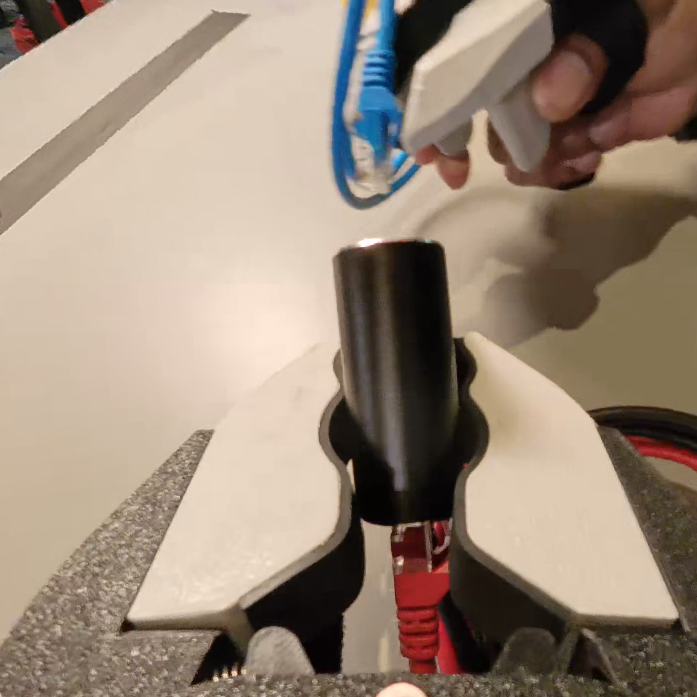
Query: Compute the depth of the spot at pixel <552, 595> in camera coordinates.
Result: Approx. 2.4 inches.
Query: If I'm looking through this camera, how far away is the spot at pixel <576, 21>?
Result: Approx. 6.1 inches.
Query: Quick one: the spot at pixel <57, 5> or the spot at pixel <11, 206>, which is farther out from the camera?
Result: The spot at pixel <57, 5>.
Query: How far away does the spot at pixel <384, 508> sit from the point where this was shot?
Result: Approx. 3.5 inches.
